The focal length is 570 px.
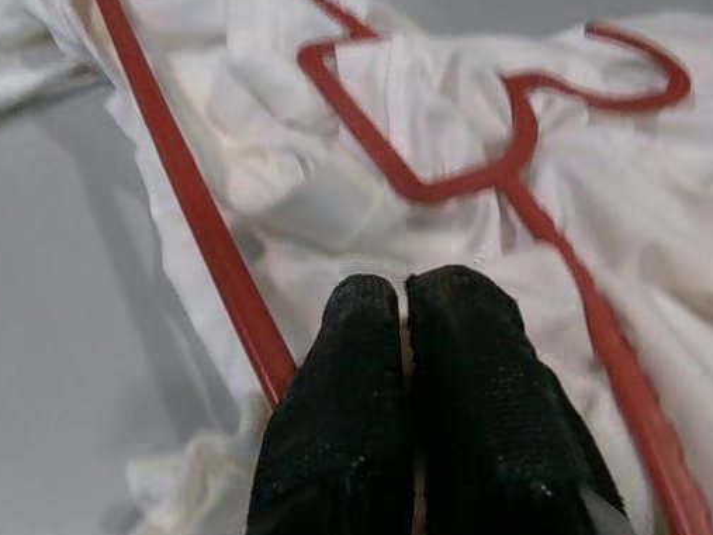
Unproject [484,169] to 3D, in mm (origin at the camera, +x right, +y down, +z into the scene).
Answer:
(35, -27, 155)

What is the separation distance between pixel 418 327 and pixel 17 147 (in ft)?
0.694

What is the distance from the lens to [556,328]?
121 millimetres

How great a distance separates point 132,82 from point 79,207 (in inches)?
2.05

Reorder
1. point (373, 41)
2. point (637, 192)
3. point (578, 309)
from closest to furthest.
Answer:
point (578, 309)
point (637, 192)
point (373, 41)

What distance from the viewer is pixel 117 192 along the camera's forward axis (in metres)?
0.209

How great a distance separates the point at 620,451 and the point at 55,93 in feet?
0.825

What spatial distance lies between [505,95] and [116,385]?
14.3 cm

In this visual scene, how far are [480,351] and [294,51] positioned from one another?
0.498 feet

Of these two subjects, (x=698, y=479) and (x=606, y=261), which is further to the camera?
(x=606, y=261)

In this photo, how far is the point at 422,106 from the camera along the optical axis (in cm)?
16.8

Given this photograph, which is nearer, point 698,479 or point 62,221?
point 698,479

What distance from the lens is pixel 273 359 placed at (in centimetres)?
11.2

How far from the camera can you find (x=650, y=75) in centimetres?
21.3

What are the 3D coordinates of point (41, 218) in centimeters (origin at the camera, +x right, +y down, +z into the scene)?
(-11.0, -1.7, 19.9)

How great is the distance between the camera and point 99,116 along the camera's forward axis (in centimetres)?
24.1

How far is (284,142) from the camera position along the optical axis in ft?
0.569

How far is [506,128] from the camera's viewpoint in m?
0.170

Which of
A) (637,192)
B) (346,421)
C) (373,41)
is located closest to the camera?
(346,421)

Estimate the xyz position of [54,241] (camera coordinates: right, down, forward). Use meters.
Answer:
(-0.101, -0.009, 0.192)

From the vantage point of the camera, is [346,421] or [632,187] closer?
[346,421]

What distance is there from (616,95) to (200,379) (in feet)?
0.553

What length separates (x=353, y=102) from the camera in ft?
0.557
